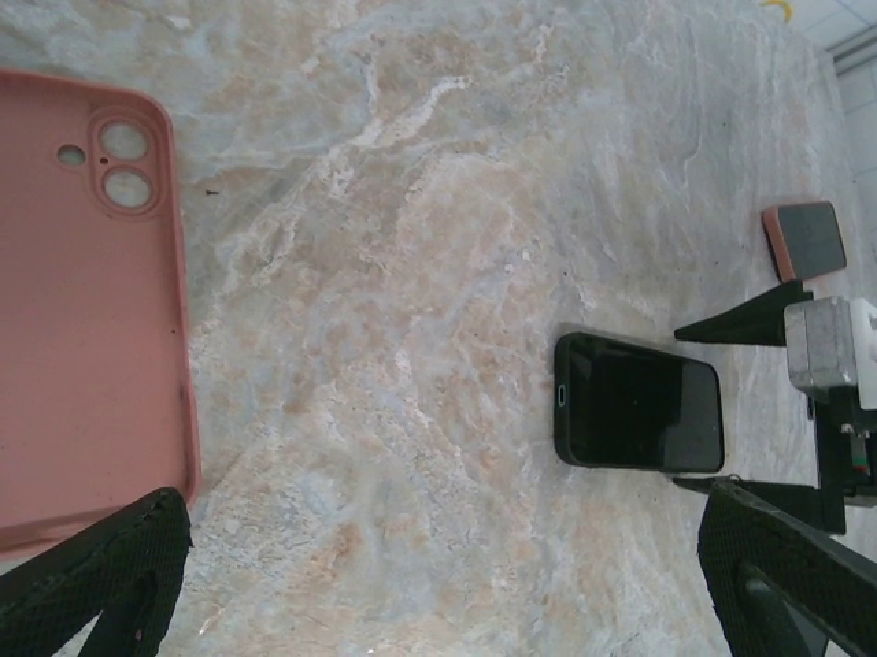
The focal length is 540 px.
If air were blown at the dark phone from the photo's middle outward, which way would the dark phone be pushed, right or left?
Right

Of the left or right border of the picture, which does the dark phone sit away from?
Left

